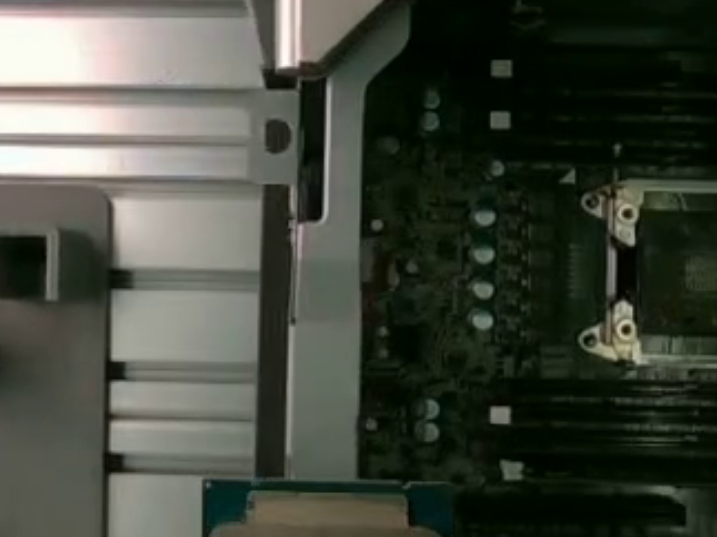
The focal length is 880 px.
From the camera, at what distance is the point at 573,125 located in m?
0.367

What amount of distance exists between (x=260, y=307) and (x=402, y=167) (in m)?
0.082

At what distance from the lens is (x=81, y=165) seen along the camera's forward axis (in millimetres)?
373

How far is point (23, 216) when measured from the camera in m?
0.366

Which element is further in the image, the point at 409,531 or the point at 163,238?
the point at 163,238

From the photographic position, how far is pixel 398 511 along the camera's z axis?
162 millimetres

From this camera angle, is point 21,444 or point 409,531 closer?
point 409,531

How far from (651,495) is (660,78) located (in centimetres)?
16.9

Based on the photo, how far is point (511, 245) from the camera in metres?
0.365

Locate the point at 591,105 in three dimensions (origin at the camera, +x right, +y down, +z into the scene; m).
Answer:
(0.094, -0.066, 0.367)

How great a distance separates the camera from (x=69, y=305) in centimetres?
36.6

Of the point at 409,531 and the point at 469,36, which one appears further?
the point at 469,36

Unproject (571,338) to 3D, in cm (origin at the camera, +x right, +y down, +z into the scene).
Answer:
(8.6, 2.8, 36.6)

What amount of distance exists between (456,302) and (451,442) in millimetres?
57

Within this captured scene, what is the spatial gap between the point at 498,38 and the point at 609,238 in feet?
0.301

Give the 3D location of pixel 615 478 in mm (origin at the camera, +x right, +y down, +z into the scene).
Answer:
(103, 84, 364)

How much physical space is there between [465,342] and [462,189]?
6.2 cm

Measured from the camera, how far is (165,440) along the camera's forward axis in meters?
0.373

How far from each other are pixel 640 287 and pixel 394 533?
23.9cm

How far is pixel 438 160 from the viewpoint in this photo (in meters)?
0.365

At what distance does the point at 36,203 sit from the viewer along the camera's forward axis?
0.367 meters
